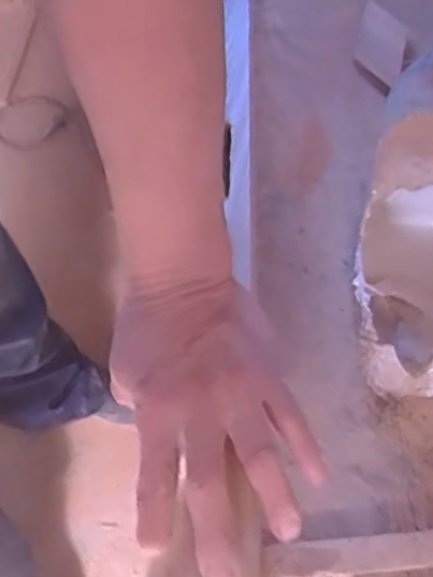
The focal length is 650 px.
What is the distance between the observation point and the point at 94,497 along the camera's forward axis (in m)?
1.149

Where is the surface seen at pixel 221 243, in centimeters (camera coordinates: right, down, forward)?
(0.4, -2.7, 39.3)

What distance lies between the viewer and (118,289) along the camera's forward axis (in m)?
1.564

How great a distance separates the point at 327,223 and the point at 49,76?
147.2cm

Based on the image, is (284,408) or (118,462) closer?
(284,408)

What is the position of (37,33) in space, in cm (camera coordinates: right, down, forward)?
(-51.2, -74.3, 197.4)

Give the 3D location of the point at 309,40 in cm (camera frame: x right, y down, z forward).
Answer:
(10.9, -28.6, 74.0)

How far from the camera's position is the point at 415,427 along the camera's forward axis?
453mm

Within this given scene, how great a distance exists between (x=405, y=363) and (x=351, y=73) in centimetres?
42.3

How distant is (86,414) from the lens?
1169 millimetres

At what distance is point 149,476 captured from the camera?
34.6cm

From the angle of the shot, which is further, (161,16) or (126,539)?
(126,539)

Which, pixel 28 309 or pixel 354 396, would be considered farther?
pixel 28 309

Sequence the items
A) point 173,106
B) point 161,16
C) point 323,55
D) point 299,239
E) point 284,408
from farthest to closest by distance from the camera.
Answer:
point 323,55 > point 299,239 > point 284,408 > point 173,106 > point 161,16

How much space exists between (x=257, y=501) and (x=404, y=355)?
0.388ft

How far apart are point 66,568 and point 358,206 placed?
830mm

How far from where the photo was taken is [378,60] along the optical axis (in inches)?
27.20

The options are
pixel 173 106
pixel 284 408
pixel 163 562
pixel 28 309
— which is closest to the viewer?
pixel 173 106

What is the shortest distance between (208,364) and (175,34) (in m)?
0.171

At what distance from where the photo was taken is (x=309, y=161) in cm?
61.1

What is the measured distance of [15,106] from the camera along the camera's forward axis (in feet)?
5.836

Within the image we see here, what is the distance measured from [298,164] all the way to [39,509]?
0.827 m

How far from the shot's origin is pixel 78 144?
1.702 m
